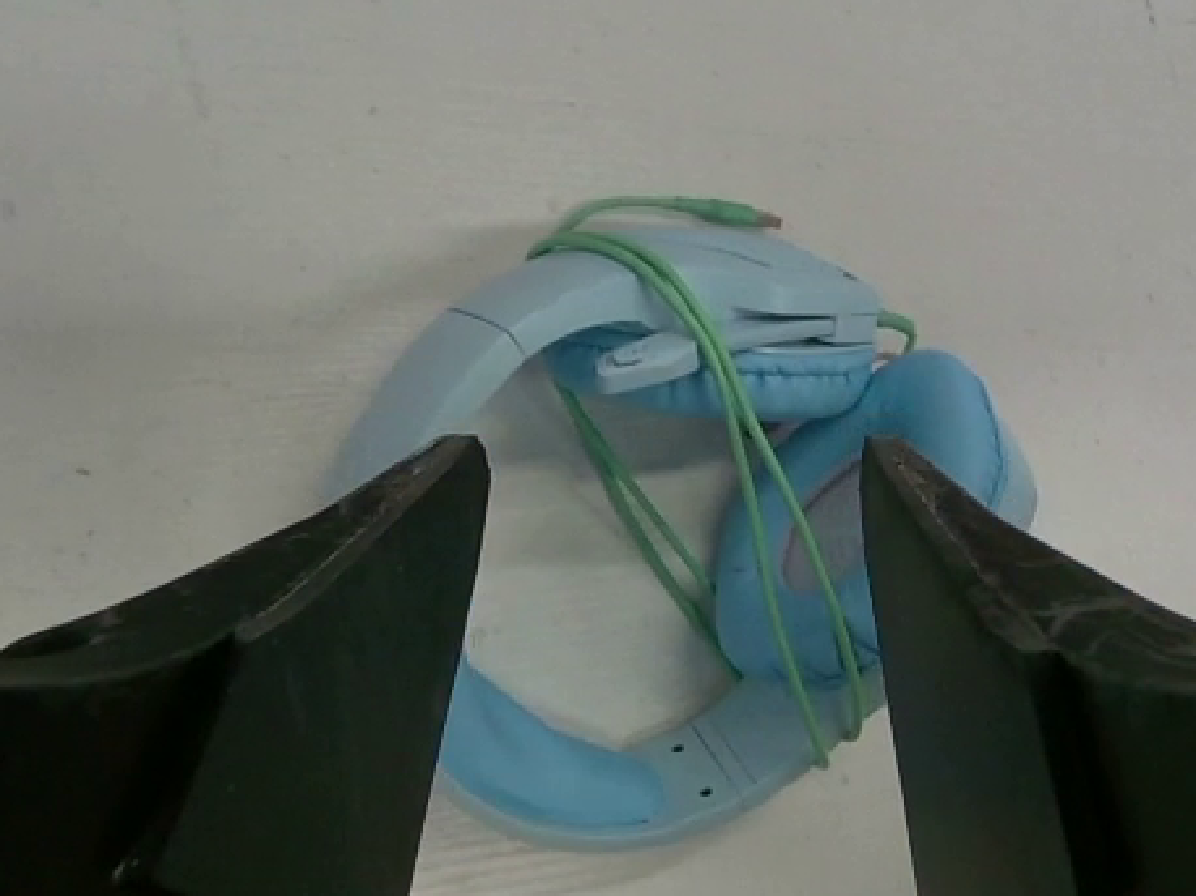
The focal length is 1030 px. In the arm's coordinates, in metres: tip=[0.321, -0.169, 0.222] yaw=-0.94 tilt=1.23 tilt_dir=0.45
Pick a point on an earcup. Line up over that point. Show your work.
Earcup: pixel (925, 400)
Going straight down, the gripper lands at: (414, 570)
Offset right in the picture ≈ 0.134 m
Offset up in the picture ≈ 0.050 m
Picture right, in the arm's axes = (cos(yaw), sin(yaw)) = (cos(-0.94), sin(-0.94)) = (0.590, -0.808)
Picture up, in the arm's axes = (-sin(yaw), cos(yaw)) = (0.808, 0.590)
Move = offset right · picture right + offset up · picture up = 0.134 · (0.590, -0.808) + 0.050 · (0.808, 0.590) = (0.119, -0.079) m
Goal = tip + move = (0.321, -0.169) + (0.119, -0.079) = (0.440, -0.248) m
Length of the move = √(0.119² + (-0.079)²) = 0.143 m
Lined up before the move (within 0.02 m)? 0.143 ≥ 0.02, so no
